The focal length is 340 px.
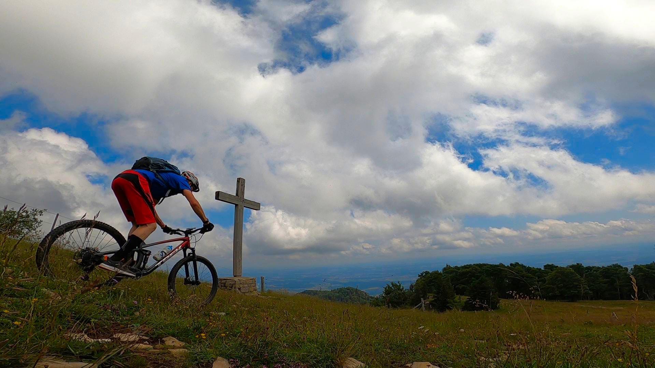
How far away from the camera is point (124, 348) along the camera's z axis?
7.93ft

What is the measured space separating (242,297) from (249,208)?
4849mm

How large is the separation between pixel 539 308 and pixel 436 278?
33.2 m

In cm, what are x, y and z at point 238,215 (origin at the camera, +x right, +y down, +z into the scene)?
(-335, 118, 1285)

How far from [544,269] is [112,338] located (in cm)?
4724

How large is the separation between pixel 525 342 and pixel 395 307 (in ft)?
57.3

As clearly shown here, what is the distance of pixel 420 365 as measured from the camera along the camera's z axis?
12.3 ft

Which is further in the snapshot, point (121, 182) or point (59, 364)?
point (121, 182)

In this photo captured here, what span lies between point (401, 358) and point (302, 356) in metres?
1.29

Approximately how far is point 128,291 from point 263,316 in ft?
6.99

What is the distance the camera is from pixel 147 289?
5496 millimetres

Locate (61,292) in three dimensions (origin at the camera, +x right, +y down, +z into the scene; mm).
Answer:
(-2755, 1124, 3533)

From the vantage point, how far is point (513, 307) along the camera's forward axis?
4023 mm

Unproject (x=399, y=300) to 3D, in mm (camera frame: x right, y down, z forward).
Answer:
(7793, 12546, 36781)

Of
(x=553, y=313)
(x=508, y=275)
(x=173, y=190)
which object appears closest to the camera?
(x=508, y=275)

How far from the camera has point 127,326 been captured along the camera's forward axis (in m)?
3.56

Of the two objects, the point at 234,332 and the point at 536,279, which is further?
the point at 536,279

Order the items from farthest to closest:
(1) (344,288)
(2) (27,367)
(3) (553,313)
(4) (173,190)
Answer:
(3) (553,313) → (1) (344,288) → (4) (173,190) → (2) (27,367)

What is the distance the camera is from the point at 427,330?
6.48 metres

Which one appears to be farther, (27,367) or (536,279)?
(536,279)

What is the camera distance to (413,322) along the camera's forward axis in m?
8.28

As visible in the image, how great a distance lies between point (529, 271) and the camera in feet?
125

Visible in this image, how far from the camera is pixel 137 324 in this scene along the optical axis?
3566mm
